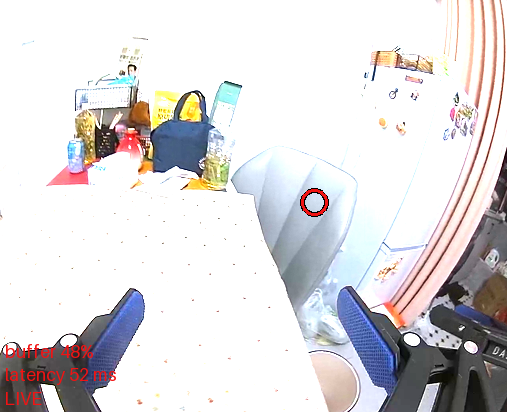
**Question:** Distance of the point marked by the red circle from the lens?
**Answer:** I'd say 80.0 centimeters.

